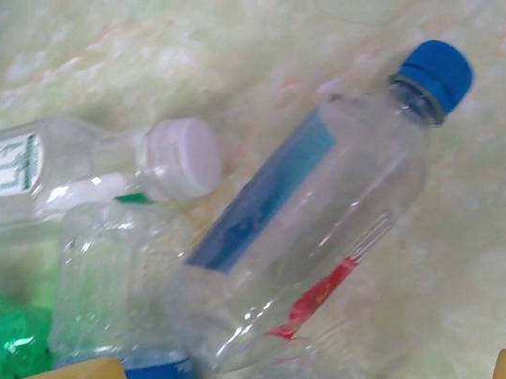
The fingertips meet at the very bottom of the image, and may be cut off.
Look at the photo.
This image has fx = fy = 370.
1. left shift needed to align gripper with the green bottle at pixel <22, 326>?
yes
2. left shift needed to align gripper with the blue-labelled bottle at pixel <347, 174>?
no
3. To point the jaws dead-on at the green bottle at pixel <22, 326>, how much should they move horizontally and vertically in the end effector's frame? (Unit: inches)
left 5.6 in / down 2.0 in
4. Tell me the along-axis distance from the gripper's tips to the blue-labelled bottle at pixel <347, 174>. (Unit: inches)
about 2.6 in
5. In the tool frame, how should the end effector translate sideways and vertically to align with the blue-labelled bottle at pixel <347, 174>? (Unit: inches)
right 0.6 in / up 1.3 in
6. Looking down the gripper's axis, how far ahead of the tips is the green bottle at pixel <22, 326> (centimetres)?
about 7.7 cm
